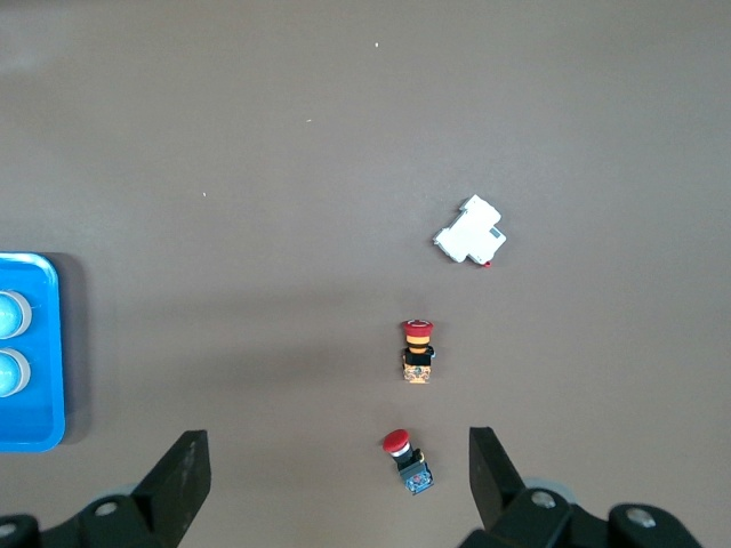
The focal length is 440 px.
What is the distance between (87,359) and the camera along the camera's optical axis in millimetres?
599

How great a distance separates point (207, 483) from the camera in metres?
0.145

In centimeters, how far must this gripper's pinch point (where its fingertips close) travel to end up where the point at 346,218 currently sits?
43.6

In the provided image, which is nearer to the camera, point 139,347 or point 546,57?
point 546,57

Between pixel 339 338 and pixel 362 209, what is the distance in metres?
0.173

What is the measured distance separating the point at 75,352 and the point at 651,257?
78.3 cm

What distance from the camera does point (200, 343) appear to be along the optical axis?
59.4 cm

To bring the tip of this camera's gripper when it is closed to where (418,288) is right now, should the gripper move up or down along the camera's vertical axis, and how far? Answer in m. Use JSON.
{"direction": "up", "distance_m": 0.043}

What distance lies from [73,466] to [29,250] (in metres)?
0.305

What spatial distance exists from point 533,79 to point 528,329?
12.72 inches

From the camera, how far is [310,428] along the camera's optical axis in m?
0.602

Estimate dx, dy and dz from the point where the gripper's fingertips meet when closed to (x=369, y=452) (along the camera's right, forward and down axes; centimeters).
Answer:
(1.3, 44.0, 18.2)

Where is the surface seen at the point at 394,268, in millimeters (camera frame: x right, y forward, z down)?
(35, 582, -9)

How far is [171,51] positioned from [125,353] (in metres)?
0.403

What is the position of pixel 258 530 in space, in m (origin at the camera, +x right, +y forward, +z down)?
(-0.153, 0.615, 0.357)

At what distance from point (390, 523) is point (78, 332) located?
50.2 centimetres

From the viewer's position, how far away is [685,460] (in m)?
0.596

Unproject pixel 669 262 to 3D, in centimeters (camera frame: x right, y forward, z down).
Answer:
(39.6, 57.5, -1.8)

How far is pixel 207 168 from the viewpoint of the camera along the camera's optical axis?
575 millimetres

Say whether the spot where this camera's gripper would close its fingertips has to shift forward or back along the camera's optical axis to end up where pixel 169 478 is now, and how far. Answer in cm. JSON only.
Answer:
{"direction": "back", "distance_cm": 4.5}

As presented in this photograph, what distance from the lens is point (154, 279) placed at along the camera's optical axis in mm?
588

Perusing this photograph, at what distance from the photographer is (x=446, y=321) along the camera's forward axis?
587 millimetres

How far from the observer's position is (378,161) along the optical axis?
0.571 m
